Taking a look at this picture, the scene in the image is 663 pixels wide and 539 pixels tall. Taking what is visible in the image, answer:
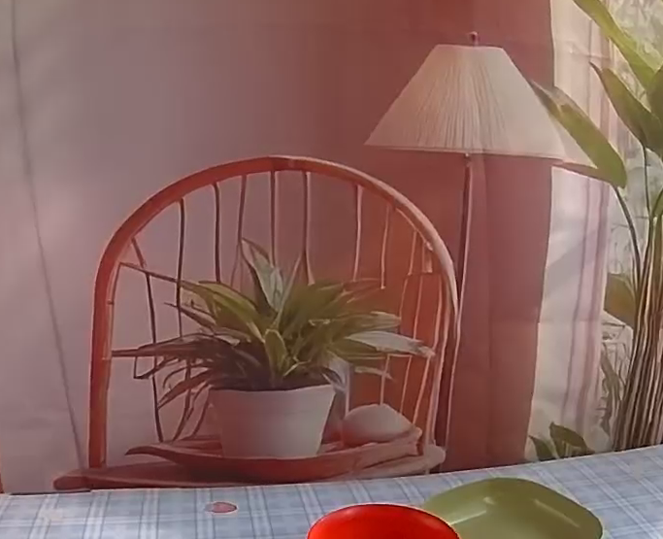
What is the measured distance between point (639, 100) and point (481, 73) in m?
0.225

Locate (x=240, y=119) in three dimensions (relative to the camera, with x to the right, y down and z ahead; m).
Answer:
(-0.091, -0.158, 0.749)

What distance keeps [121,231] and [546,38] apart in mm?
533

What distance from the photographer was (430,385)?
867 millimetres

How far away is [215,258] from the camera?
0.771m

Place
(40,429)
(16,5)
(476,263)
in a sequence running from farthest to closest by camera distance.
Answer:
(476,263) → (40,429) → (16,5)

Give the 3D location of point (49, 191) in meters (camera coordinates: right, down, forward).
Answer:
(-0.289, -0.088, 0.718)

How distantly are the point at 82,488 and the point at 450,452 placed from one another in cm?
46.1

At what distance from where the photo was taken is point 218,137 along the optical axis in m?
0.748

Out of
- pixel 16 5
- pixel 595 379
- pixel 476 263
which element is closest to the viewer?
pixel 16 5

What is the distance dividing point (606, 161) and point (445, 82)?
0.764 ft

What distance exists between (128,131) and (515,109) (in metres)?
0.430

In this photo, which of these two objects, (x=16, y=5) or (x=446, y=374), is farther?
(x=446, y=374)

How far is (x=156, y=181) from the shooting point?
743 mm

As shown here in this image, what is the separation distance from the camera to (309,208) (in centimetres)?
78.3

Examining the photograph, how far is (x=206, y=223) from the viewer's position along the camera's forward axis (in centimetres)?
76.2

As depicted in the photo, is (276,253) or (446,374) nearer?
(276,253)

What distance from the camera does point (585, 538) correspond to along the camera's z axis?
58.1 centimetres

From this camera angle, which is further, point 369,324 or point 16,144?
point 369,324

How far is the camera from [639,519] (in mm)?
646

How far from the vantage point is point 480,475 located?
758mm

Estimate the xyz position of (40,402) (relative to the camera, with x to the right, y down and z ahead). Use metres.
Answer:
(-0.325, 0.144, 0.758)

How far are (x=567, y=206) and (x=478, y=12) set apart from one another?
25.1 centimetres
